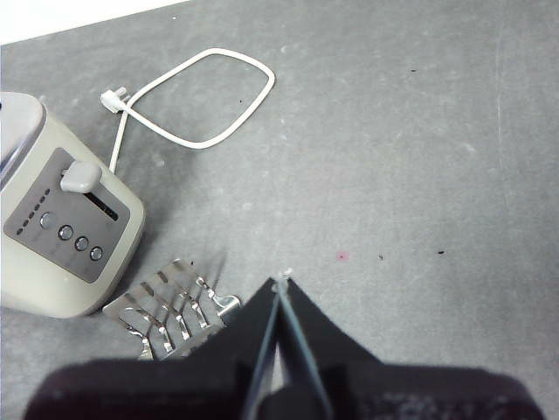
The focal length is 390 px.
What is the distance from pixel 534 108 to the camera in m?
0.410

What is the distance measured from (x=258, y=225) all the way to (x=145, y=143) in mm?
226

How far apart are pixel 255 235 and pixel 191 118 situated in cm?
22.1

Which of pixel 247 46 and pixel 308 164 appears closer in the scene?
pixel 308 164

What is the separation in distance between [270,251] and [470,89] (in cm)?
28.8

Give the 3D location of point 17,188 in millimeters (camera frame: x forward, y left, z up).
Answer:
(296, 201, 15)

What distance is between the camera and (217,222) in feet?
1.434

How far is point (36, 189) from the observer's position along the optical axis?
31.0 centimetres

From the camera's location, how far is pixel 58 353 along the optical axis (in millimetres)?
400

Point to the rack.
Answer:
(170,306)

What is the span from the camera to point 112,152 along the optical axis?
1.785 feet

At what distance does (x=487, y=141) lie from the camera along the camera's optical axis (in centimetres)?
40.3

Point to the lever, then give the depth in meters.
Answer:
(81, 177), 0.325 meters

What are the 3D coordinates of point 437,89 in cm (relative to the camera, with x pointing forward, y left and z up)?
(45.7, -17.4, 13.8)

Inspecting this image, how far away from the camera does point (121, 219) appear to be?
39.8cm

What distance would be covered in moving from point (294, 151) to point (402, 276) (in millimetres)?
193

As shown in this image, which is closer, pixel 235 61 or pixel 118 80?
pixel 235 61

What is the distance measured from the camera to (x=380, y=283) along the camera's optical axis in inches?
13.98

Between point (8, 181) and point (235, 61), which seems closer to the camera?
point (8, 181)
